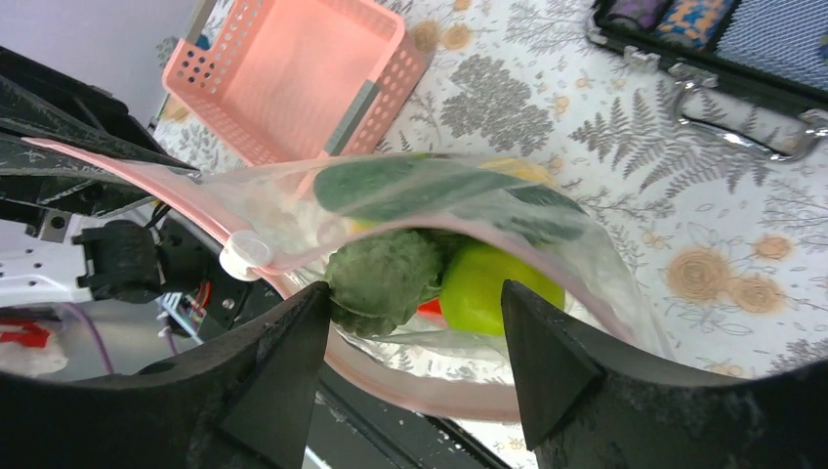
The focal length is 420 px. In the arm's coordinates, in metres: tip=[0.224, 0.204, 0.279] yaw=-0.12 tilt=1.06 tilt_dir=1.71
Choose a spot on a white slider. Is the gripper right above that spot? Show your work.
White slider: pixel (245, 254)
Spot straight below the gripper: (427, 291)
Gap right in the picture ≈ -0.046 m
Gap up in the picture ≈ 0.013 m
Picture right, in the arm's axes = (cos(yaw), sin(yaw)) = (cos(-0.12), sin(-0.12)) = (0.993, -0.120)
Picture up, in the arm's axes = (-sin(yaw), cos(yaw)) = (0.120, 0.993)
Move = gap right × picture right + gap up × picture up = -0.046 × (0.993, -0.120) + 0.013 × (0.120, 0.993) = (-0.044, 0.018) m
Target = tip + move = (0.224, 0.204) + (-0.044, 0.018) = (0.180, 0.222) m
Length of the move = √((-0.044)² + 0.018²) = 0.048 m
Lined up (within 0.02 m)? 0.048 ≥ 0.02, so no
